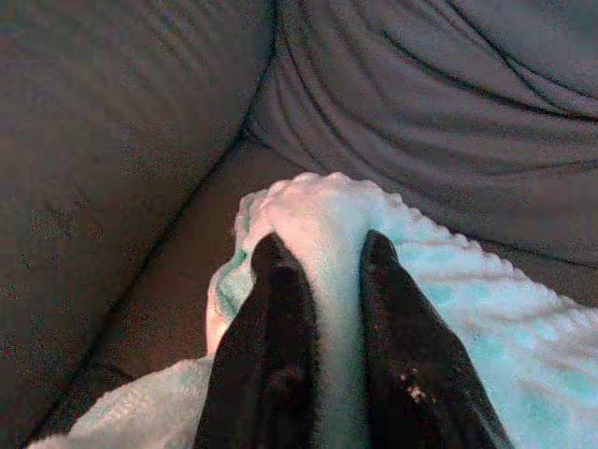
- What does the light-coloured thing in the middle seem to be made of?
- Soft, plush fabric
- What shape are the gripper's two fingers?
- They are long and taper towards rounded tips.
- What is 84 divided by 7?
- 12
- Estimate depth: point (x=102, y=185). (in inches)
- ~8.9 inches
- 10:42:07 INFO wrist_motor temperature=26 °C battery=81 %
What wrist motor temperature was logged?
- The logged wrist motor temperature was 26 °C.
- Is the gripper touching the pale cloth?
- Yes, it is.
